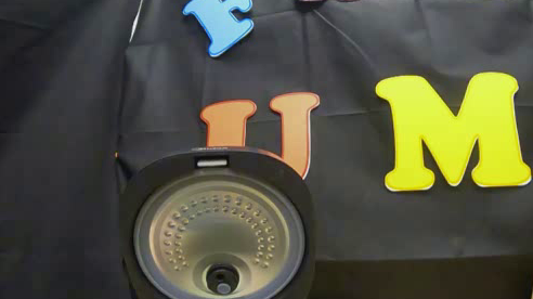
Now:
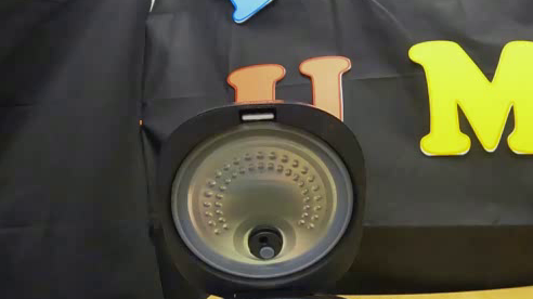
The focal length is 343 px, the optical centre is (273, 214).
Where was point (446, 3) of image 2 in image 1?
[415, 36]
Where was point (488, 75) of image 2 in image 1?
[453, 109]
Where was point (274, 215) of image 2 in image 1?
[230, 253]
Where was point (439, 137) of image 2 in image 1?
[403, 172]
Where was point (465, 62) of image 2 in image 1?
[431, 96]
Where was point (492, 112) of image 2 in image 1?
[456, 145]
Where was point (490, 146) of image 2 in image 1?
[454, 180]
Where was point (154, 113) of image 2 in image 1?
[129, 146]
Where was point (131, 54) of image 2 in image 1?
[110, 85]
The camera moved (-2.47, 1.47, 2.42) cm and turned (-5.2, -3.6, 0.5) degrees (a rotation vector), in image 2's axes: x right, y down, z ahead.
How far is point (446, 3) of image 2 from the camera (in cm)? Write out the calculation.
Match in image 1: (415, 36)
Lens distortion: too large to triangulate
Depth by eye ~ 56.2 cm
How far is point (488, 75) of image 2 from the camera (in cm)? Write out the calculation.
Match in image 1: (453, 109)
Lens distortion: too large to triangulate
Depth by eye ~ 55.6 cm
